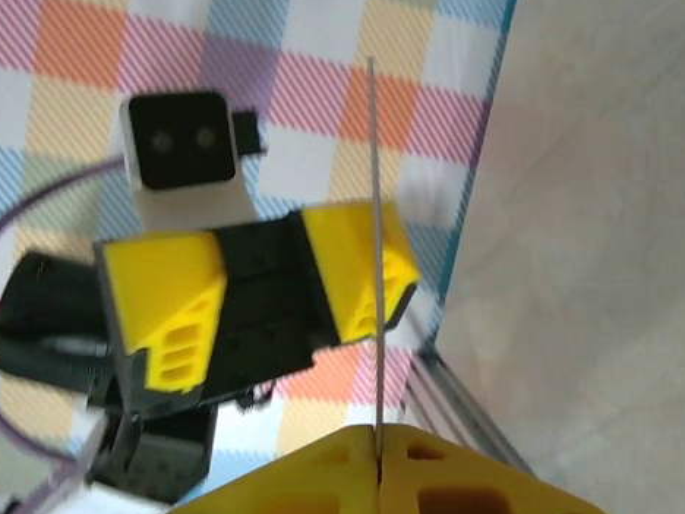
Report the depth value at the spot at column 622, row 396. In inches, please. 15in
Please report how much more distance separates the camera from the spot at column 100, row 59 than from the spot at column 75, row 303. In inches, please. 14in
Of the spot at column 8, row 403 and the spot at column 526, row 501, which one is farther from the camera? the spot at column 8, row 403
